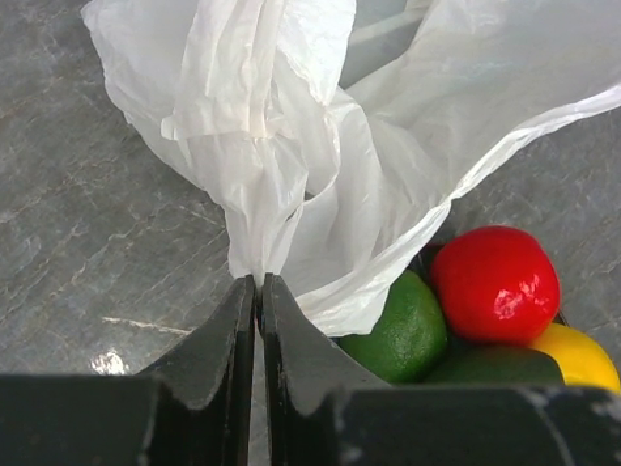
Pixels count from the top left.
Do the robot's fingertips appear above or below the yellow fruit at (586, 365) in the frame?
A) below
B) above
B
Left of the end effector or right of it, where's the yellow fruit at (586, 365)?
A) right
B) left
A
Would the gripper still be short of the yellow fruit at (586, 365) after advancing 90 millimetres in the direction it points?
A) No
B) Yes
A
